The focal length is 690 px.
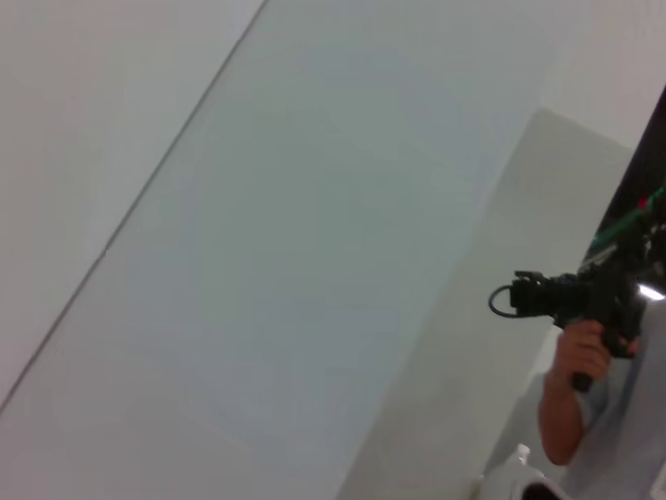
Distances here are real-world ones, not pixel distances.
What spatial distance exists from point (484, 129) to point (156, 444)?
1.804 feet

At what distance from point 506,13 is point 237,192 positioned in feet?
1.413

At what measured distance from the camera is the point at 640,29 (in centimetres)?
131.8

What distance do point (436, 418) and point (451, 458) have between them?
0.075 metres

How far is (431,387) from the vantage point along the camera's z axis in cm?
127.9

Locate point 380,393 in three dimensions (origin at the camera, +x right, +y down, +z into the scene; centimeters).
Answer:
(5.5, 16.7, 81.4)

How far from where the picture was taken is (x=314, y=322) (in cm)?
81.8

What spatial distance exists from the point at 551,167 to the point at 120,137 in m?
0.872

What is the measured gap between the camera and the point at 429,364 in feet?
4.218

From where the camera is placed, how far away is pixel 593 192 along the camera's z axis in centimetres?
132.4

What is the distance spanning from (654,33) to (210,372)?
1.058 meters

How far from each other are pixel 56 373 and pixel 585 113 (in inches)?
39.33

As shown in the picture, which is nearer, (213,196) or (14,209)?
(14,209)

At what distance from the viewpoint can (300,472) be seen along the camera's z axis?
78.5cm

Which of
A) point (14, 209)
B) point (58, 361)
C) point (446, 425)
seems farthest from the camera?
point (446, 425)

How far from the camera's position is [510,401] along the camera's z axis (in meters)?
1.299

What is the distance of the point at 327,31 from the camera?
893 mm

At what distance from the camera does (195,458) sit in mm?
775

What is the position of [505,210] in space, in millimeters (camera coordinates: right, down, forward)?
(324, -74, 1316)

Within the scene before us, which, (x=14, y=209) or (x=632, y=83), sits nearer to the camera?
(x=14, y=209)

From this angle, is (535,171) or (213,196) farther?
(535,171)

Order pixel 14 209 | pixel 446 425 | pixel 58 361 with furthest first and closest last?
pixel 446 425, pixel 58 361, pixel 14 209

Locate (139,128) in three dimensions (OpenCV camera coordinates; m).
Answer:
(-0.215, -0.135, 0.769)
